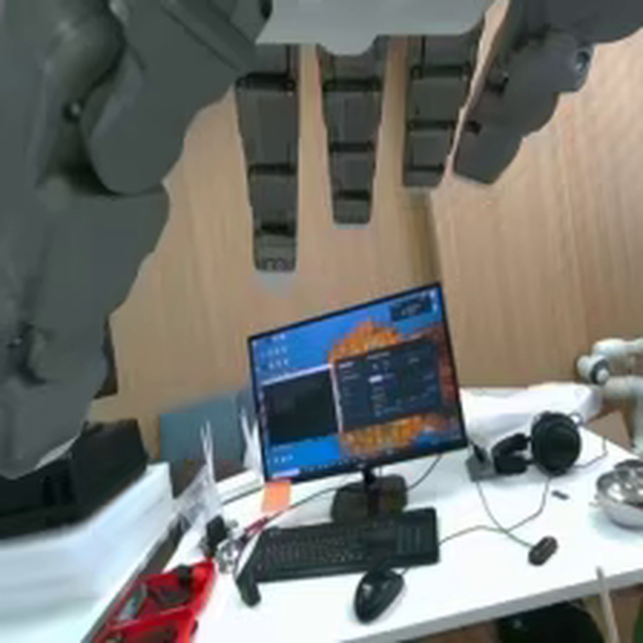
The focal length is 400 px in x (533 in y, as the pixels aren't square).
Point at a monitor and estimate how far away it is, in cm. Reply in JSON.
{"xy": [374, 386], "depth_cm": 105.8}
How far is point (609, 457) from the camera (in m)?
0.967
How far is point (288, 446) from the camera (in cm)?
109.8
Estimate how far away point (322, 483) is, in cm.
125.0
